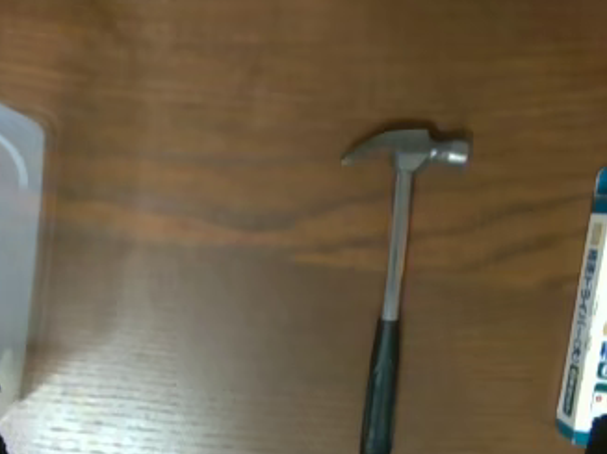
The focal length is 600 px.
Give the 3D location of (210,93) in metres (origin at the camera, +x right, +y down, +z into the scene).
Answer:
(-0.050, -0.072, 0.327)

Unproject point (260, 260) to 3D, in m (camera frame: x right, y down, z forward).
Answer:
(-0.024, 0.019, 0.330)

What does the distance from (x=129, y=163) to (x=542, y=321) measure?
0.800 ft

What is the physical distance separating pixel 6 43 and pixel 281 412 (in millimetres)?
251

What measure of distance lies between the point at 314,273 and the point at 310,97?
0.10 m

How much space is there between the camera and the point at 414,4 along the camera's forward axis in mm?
329

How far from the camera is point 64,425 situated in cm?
33.0

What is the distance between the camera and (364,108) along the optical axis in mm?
329

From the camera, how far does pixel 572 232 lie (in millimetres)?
335

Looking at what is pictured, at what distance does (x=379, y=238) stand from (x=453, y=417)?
0.11 meters

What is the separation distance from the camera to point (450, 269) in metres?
0.33

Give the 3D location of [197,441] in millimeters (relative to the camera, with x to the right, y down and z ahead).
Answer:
(-59, 121, 332)

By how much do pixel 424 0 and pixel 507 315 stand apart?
0.584 ft

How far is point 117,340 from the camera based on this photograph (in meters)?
0.33

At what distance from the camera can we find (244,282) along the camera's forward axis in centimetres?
33.0

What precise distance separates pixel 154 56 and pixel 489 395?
26.2cm

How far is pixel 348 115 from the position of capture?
329 mm

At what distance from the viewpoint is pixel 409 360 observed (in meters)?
0.33
